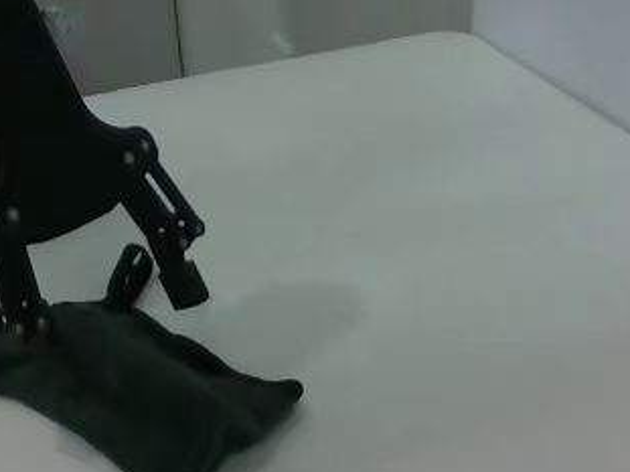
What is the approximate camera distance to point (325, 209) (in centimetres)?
65.8

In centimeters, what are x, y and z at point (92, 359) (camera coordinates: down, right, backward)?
(5.1, -9.2, -50.2)

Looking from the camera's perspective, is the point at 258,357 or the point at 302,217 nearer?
the point at 258,357

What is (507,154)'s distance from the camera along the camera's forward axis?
70.9cm

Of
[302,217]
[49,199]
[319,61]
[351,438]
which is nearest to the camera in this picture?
[49,199]

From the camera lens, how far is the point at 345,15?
139.7cm

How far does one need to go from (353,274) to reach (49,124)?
0.222 metres

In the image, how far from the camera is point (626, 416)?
508 mm

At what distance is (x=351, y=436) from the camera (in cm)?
49.9

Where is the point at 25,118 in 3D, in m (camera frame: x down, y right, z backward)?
(-0.040, -0.099, -0.417)

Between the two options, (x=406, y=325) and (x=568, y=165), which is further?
(x=568, y=165)

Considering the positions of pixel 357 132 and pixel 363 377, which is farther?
pixel 357 132

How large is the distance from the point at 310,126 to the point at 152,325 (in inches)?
9.51

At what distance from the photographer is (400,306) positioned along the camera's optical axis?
579 millimetres

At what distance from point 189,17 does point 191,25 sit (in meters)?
0.013

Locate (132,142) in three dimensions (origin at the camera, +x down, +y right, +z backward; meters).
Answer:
(-0.034, -0.066, -0.445)

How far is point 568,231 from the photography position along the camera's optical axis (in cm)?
63.5

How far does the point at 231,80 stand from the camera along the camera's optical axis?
0.803 metres

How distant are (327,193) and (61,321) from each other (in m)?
0.202

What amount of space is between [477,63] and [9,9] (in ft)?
1.530

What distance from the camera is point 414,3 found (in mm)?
1243

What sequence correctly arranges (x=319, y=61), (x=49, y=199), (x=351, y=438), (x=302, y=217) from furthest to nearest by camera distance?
(x=319, y=61), (x=302, y=217), (x=351, y=438), (x=49, y=199)

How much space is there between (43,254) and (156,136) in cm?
13.7
